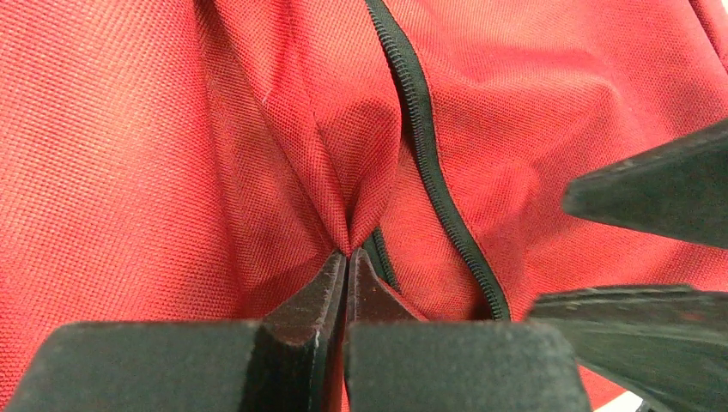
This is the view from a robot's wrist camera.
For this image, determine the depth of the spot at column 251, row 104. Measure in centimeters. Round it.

~12 centimeters

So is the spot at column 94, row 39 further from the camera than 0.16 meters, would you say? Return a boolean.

false

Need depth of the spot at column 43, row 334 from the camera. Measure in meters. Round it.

~0.09 meters

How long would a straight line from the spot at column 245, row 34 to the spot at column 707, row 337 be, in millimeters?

~132 millimeters

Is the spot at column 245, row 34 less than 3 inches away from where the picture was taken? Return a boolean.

false

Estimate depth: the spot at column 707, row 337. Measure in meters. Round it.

~0.07 meters

